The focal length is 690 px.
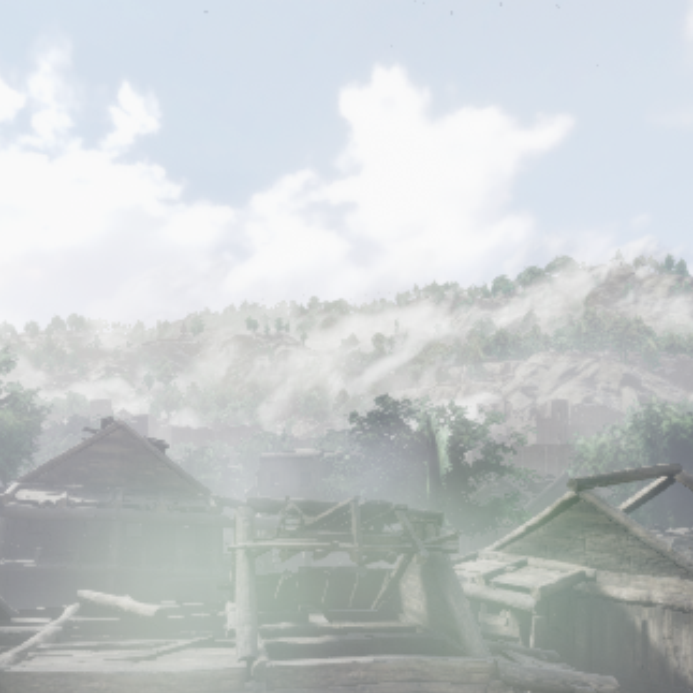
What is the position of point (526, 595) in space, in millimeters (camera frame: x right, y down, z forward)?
(5426, 7753, 20827)

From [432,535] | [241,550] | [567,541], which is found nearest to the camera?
[241,550]

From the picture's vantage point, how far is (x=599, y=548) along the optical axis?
70.4 ft

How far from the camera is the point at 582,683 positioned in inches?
506

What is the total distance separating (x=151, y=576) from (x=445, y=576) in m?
18.6

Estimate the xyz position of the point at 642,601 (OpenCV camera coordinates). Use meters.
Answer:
(8.46, 7.52, 19.94)

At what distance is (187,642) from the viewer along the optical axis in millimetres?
13603

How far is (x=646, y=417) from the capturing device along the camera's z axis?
40342 mm

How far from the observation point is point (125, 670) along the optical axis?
1171 cm

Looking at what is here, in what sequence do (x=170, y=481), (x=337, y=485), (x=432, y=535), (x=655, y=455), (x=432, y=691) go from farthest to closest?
(x=655, y=455)
(x=337, y=485)
(x=170, y=481)
(x=432, y=535)
(x=432, y=691)

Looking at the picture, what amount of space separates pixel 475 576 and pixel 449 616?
8172 millimetres

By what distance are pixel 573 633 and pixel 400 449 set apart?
15.8 m

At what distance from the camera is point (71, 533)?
28958 millimetres

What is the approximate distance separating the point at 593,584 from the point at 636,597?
1.52 m

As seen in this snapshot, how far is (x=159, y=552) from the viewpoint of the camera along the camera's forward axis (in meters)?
30.0

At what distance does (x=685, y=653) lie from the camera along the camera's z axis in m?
18.8

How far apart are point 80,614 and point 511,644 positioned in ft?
40.2

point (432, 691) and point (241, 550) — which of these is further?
point (241, 550)

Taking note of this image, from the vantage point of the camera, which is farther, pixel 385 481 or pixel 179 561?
pixel 385 481

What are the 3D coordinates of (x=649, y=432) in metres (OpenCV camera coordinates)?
(17.03, 5.25, 40.36)

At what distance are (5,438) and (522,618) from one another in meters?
32.1

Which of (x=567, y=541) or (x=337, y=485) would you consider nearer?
(x=567, y=541)

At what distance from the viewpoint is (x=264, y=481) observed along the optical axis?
133 feet
